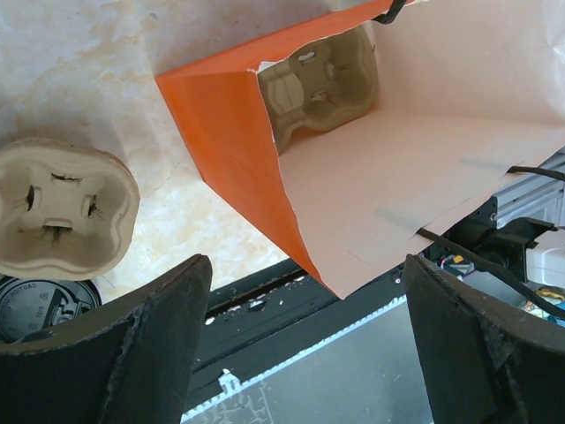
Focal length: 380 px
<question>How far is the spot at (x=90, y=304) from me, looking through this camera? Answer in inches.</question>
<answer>The camera is 14.8 in from the spot at (x=90, y=304).</answer>
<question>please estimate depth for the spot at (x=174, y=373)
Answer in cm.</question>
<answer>11.1 cm or so.</answer>
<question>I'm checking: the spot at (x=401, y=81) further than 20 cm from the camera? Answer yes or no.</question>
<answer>Yes.</answer>
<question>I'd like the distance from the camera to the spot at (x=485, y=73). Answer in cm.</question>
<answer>Close to 28.2 cm.</answer>
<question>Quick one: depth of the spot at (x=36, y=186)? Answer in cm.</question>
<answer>Somewhere near 32.1 cm.</answer>
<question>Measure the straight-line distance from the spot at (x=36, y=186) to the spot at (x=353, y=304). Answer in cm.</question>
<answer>Around 42.0 cm, point to point.</answer>
